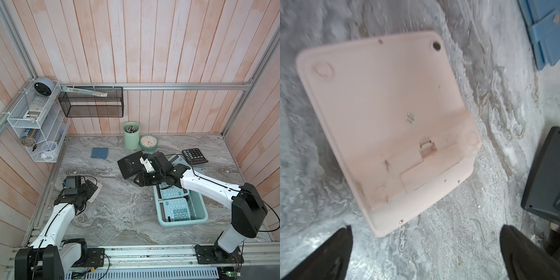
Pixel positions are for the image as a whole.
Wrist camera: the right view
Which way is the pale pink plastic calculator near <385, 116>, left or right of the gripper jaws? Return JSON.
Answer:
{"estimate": "left"}
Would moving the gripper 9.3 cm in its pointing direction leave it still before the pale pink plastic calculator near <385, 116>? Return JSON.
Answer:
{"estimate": false}
